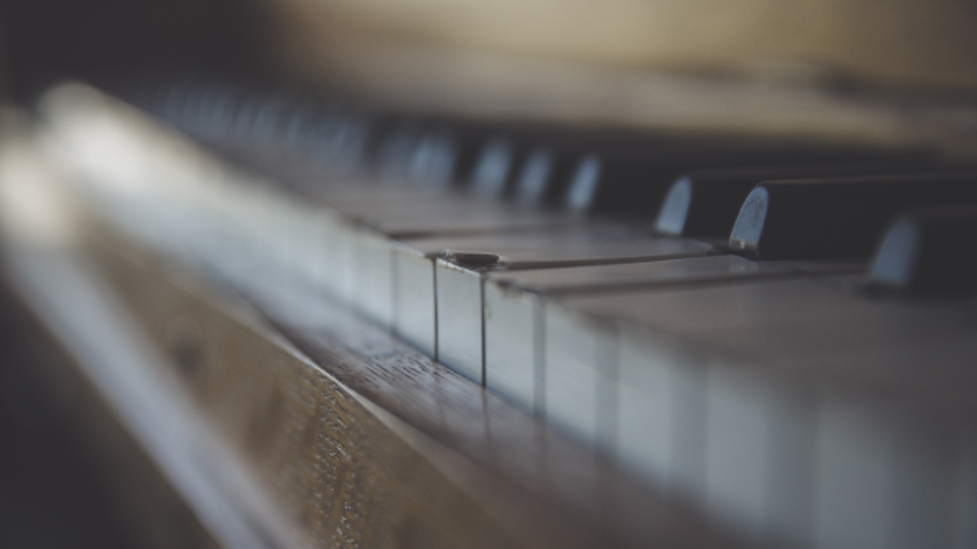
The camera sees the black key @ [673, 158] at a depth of 30.4 cm.
